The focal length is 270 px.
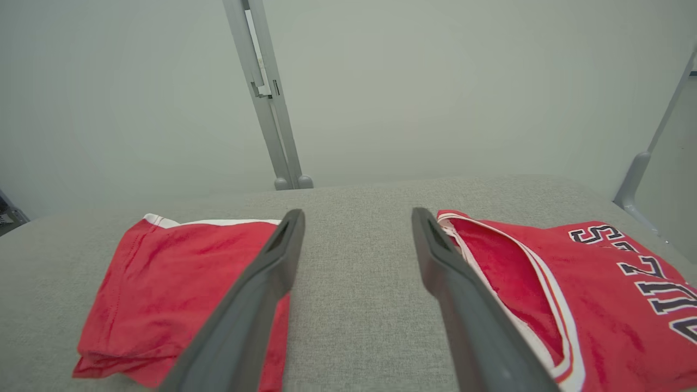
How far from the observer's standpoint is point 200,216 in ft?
1.374

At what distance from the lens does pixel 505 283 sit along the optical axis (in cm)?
24.0

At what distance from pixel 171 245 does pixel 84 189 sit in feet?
2.933

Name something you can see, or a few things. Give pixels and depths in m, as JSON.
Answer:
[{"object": "jersey", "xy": [599, 294], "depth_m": 0.210}, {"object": "red garment", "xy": [163, 283], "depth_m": 0.228}]

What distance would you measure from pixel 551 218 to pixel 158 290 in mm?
438

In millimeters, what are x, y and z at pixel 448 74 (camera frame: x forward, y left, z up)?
(620, -239, 279)

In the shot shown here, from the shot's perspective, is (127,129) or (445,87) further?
(127,129)

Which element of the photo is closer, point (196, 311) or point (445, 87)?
point (196, 311)

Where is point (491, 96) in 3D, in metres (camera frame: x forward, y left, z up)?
(0.639, -0.352, 0.238)

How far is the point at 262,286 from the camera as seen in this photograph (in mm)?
73

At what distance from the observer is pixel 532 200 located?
1.239ft

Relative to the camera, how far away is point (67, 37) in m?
0.605

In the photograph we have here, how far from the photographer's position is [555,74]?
60.6 cm

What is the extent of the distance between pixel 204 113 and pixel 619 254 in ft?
2.682

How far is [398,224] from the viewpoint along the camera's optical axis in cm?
35.1

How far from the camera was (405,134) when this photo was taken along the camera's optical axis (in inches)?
27.53

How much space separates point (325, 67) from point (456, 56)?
0.296m

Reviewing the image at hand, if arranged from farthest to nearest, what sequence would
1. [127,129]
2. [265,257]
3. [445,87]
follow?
[127,129] → [445,87] → [265,257]
